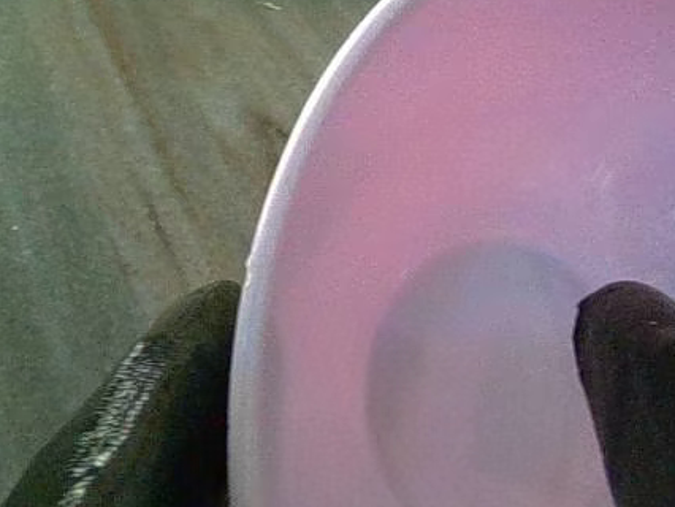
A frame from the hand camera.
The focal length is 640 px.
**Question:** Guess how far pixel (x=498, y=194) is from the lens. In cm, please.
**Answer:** 13.6

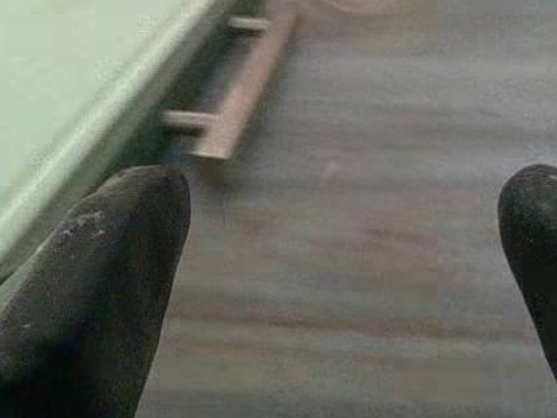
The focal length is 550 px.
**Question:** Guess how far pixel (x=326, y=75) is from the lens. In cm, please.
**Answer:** 24.4

